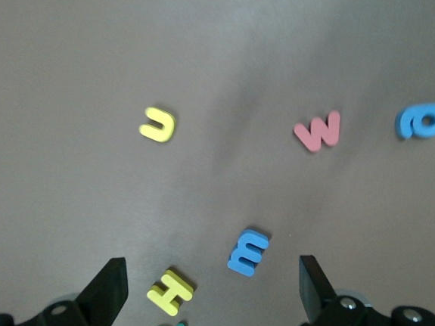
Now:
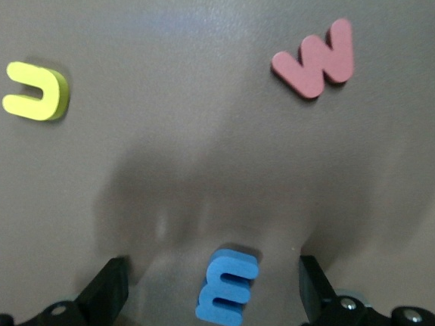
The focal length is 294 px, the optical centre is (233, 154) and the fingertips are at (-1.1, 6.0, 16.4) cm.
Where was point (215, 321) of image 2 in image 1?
[238, 271]
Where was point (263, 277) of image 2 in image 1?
[270, 249]
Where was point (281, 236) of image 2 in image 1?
[284, 226]
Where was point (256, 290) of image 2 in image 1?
[265, 256]
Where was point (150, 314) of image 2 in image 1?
[198, 260]
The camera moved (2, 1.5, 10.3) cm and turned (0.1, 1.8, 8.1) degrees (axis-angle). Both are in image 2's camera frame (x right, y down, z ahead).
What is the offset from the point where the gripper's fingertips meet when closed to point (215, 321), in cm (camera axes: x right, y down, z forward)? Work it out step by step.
Match in image 1: (238, 271)
Lens distortion: small
Without the rotation = (238, 271) rotated by (-0.1, -1.8, -8.1) degrees = (245, 270)
Shift in y = 270 − 321 = -51 px
Pixels from centre = 270 − 154 = 116 px
Depth = (focal length × move down − pixels from centre × move ahead) / shift = (294 × 1.5 − 116 × 10.3) / (-51) = (441 − 1194.8) / (-51) = -753.8 / (-51) = 14.8 cm
Right of the camera ≈ -0.9 cm
Down from the camera ≈ 8.6 cm
Offset = (right, down, depth) − fingertips = (-0.9, 8.6, 14.8) − (-1.1, 6.0, 16.4) = (0.2, 2.6, -1.6) cm
Between the fingers? no
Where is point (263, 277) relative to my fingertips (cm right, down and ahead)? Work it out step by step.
Match in image 1: (270, 249)
Lens distortion: small
Without the rotation = (270, 249) rotated by (-0.1, -1.8, -8.1) degrees = (274, 244)
Shift in y = 244 − 277 = -33 px
Pixels from centre = 244 − 154 = 90 px
Depth = (focal length × move down − pixels from centre × move ahead) / shift = (294 × 1.5 − 90 × 10.3) / (-33) = (441 − 927) / (-33) = -486 / (-33) = 14.7 cm
Right of the camera = (x − centre x) × depth / focal length = (263 − 233) × 14.7 / 294 = 1.5 cm
Down from the camera = (y − centre y) × depth / focal length = (277 − 154) × 14.7 / 294 = 6.1 cm
Offset = (right, down, depth) − fingertips = (1.5, 6.1, 14.7) − (-1.1, 6.0, 16.4) = (2.6, 0.1, -1.7) cm
Between the fingers? maybe
